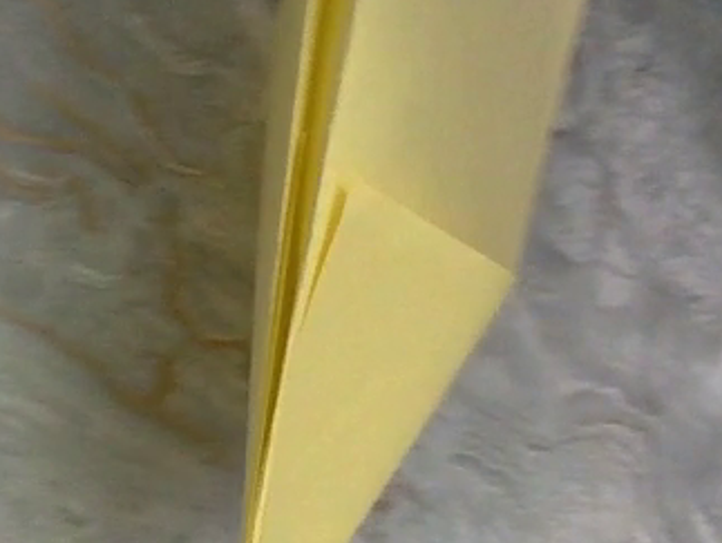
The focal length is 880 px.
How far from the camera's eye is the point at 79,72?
0.417 feet

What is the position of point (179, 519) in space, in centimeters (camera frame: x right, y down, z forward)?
(-3.0, 4.2, 14.2)

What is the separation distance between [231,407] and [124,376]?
2.0cm

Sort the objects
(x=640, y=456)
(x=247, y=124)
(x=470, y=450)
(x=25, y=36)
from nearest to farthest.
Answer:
1. (x=25, y=36)
2. (x=247, y=124)
3. (x=470, y=450)
4. (x=640, y=456)

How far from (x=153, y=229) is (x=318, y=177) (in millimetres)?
56

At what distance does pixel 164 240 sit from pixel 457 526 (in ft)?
0.278

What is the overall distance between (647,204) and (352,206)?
122mm

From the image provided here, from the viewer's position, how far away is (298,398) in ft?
0.301

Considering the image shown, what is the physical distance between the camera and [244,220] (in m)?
0.144

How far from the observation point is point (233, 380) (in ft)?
0.477

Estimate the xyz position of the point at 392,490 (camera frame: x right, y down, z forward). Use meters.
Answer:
(0.006, 0.042, 0.166)

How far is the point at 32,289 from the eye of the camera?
12.5 centimetres

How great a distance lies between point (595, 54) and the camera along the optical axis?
18.4 centimetres

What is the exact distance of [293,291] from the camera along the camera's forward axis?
0.289 ft

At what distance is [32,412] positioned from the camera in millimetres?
127

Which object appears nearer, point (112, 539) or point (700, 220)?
point (112, 539)

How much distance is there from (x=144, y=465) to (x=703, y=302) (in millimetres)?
135

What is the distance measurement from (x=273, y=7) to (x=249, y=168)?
2.6 centimetres

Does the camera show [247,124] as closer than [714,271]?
Yes

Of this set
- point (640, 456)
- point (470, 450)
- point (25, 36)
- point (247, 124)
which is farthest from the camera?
point (640, 456)

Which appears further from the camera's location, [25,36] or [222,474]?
[222,474]

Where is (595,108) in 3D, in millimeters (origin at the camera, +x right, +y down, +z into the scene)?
(46, -32, 186)

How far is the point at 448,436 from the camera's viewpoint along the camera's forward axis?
17.2cm
